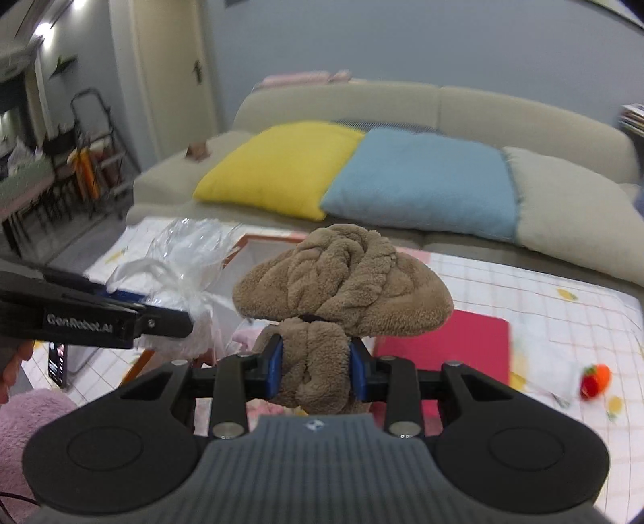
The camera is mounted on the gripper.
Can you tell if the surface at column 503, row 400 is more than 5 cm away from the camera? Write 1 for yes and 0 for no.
1

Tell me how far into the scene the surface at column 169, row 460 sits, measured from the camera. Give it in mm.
43 mm

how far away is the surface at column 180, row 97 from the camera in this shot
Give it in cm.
216.6 cm

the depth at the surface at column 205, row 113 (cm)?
252.5 cm

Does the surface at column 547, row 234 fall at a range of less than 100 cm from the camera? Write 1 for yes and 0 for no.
1

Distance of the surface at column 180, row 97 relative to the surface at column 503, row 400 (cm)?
292.5 cm

